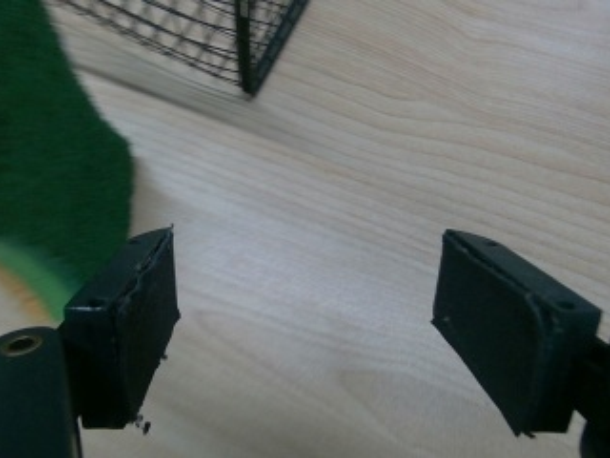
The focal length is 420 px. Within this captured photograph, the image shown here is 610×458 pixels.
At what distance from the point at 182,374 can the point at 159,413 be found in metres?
0.015

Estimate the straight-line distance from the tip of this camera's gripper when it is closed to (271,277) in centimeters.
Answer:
5.8

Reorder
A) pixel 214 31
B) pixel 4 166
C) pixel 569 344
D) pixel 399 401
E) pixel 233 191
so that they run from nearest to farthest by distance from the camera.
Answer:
1. pixel 569 344
2. pixel 4 166
3. pixel 399 401
4. pixel 233 191
5. pixel 214 31

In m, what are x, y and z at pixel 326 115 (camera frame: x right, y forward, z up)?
(0.010, 0.195, 0.053)

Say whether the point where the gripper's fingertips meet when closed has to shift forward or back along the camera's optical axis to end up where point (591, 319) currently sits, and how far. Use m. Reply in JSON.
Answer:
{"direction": "back", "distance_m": 0.045}

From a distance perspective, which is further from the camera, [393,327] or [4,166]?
[393,327]

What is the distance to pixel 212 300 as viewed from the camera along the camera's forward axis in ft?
0.533

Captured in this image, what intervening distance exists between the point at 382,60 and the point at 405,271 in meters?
0.107

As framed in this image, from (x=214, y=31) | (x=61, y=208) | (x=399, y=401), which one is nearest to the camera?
(x=61, y=208)

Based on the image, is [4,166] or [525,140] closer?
[4,166]

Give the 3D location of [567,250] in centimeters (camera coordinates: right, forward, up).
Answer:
(10.8, 18.1, -0.9)

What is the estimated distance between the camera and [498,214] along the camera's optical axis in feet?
0.605

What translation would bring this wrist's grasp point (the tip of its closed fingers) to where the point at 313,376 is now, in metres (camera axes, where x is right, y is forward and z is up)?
(0.004, 0.043, -0.049)

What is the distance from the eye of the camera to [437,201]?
18.4cm

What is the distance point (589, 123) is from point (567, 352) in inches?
6.93

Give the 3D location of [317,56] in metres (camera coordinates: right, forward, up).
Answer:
(0.006, 0.206, 0.085)

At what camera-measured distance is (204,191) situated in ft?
0.583

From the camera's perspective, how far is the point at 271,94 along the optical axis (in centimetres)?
19.7

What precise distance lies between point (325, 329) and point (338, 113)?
3.90 inches

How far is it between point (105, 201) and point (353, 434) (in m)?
0.126

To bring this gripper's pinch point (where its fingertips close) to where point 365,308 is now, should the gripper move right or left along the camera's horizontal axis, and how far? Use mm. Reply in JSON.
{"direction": "right", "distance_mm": 24}

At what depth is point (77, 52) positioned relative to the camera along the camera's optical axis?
7.77 inches

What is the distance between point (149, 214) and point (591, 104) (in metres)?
0.211

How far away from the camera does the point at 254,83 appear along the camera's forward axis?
0.194 meters

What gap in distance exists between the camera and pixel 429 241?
0.178 meters

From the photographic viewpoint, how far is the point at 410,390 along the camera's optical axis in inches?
6.20

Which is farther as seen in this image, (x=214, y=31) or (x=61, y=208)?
(x=214, y=31)
